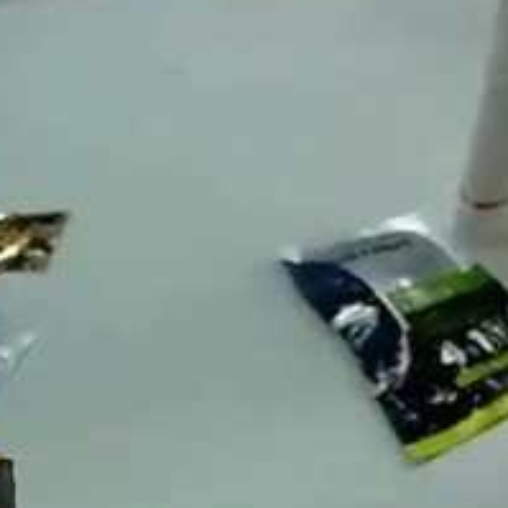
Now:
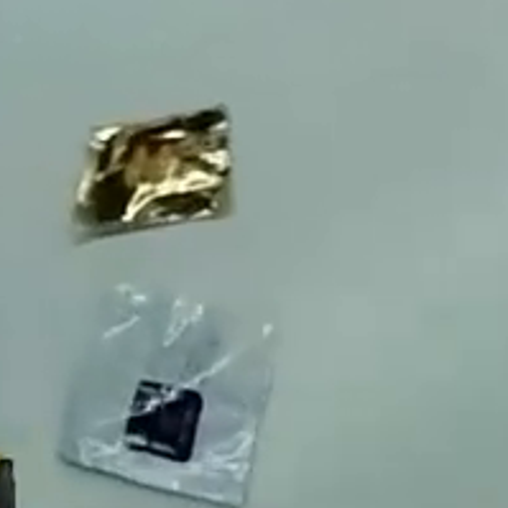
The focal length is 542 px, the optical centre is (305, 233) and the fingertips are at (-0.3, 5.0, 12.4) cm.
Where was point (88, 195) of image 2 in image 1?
out of view
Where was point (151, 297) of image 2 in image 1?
out of view
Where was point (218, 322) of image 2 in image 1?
[11, 326]
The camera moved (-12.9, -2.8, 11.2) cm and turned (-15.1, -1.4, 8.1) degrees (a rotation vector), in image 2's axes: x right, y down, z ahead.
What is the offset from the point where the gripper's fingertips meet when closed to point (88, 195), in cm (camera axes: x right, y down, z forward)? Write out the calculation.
Same point in image 1: out of view, so can't triangulate
Depth by eye: about 21.1 cm
Right of the camera: about -9.0 cm
Down from the camera: about -1.6 cm
Offset = (right, down, depth) - fingertips = (-9.0, -1.6, 21.1) - (-0.3, 5.0, 12.4) = (-8.7, -6.6, 8.7) cm
If I closed now, would that point be between the fingertips? no
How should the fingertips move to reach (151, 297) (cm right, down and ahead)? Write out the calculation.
Same point in image 1: out of view, so can't triangulate
Depth by eye: about 18.1 cm
Right of the camera: about -5.3 cm
Down from the camera: about 2.2 cm
Offset = (right, down, depth) - fingertips = (-5.3, 2.2, 18.1) - (-0.3, 5.0, 12.4) = (-5.0, -2.8, 5.7) cm
If I closed now, would that point be between the fingertips? no
